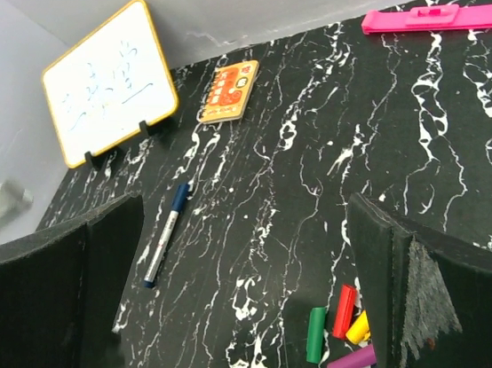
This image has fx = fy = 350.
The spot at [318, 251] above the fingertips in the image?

no

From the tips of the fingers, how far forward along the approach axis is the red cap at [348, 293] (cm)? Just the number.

1.3

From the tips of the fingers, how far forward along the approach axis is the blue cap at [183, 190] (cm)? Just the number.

19.0

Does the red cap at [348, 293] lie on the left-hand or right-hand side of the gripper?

right

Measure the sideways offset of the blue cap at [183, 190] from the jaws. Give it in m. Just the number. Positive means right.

-0.097

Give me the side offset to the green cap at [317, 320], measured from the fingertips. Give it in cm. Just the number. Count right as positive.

5.2

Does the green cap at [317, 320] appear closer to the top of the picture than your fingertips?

no

